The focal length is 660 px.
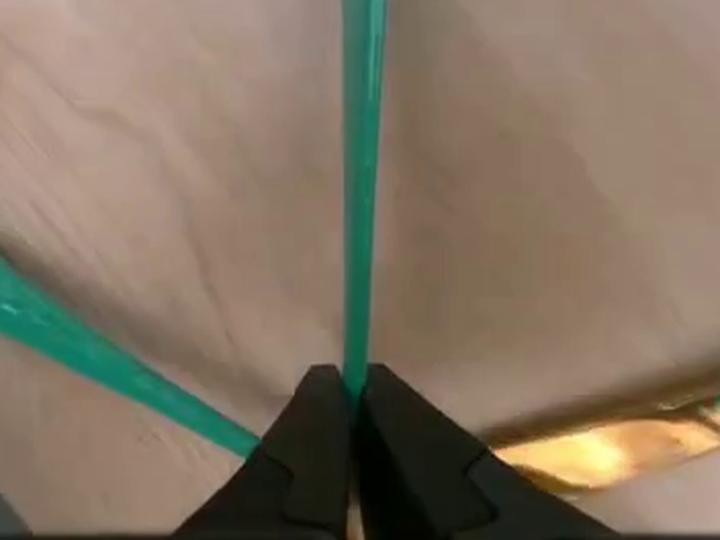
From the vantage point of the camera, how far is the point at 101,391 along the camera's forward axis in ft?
0.410

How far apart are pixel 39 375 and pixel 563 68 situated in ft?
0.358

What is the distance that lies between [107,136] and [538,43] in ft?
0.220

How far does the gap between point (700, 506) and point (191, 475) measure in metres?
0.088

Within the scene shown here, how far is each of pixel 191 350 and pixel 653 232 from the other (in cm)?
7.6

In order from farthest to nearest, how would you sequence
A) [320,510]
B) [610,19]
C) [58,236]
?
1. [58,236]
2. [610,19]
3. [320,510]

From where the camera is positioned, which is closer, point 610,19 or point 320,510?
point 320,510

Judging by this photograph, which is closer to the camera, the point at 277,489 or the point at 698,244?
the point at 277,489

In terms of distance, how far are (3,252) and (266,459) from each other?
0.260ft

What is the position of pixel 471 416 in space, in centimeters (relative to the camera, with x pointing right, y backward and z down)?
(1.8, -10.9, 2.4)

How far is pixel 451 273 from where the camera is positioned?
0.332ft

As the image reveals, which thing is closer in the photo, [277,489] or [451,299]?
[277,489]

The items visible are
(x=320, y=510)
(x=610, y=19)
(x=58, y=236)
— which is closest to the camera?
(x=320, y=510)

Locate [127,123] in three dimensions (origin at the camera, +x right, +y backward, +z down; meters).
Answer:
(-0.038, -0.104, -0.024)

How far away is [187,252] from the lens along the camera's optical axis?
0.361 ft

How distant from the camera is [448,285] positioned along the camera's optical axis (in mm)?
102

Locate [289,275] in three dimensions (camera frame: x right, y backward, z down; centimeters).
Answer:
(-1.2, -10.7, 0.1)

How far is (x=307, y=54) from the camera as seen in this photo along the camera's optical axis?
0.310 ft

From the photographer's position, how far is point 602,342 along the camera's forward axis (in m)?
0.100

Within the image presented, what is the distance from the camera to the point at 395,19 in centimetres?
9.0

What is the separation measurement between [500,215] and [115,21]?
6.5 centimetres

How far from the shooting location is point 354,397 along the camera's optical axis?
91 mm

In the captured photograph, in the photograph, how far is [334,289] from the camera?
0.349 feet
